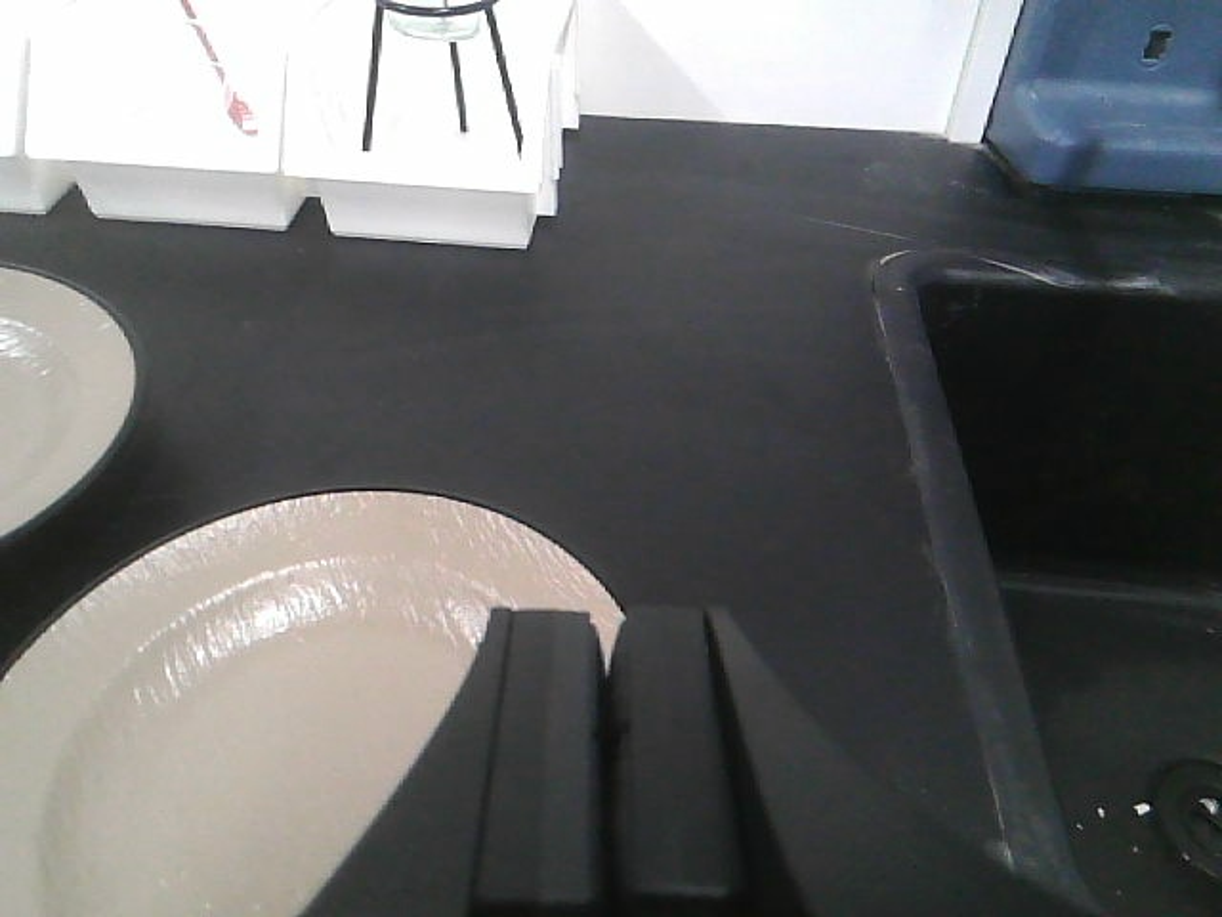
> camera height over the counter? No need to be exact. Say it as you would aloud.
thirteen inches
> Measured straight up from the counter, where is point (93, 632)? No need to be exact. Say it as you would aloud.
two inches
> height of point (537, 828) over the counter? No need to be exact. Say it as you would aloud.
ten inches
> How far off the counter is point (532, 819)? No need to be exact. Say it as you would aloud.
ten inches
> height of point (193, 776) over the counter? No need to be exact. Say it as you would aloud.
one inch
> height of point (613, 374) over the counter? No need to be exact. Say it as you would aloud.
zero inches
